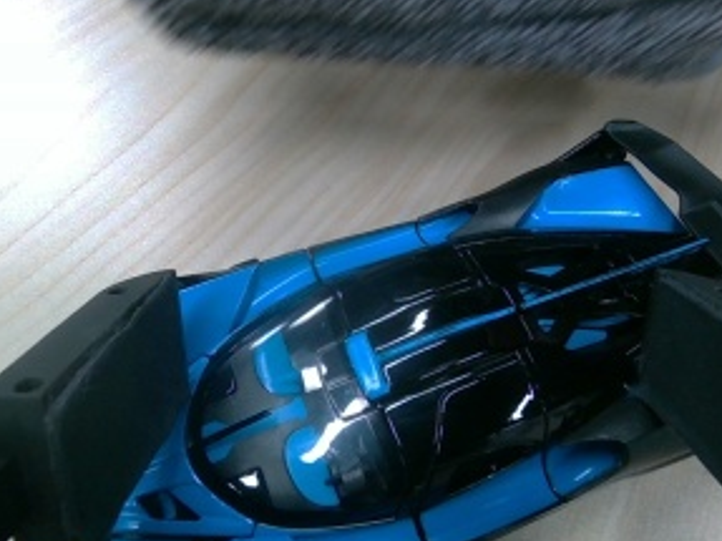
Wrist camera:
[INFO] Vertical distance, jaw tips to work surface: 0.020 m.
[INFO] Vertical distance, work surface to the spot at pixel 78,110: 0.000 m.
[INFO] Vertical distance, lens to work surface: 0.121 m.
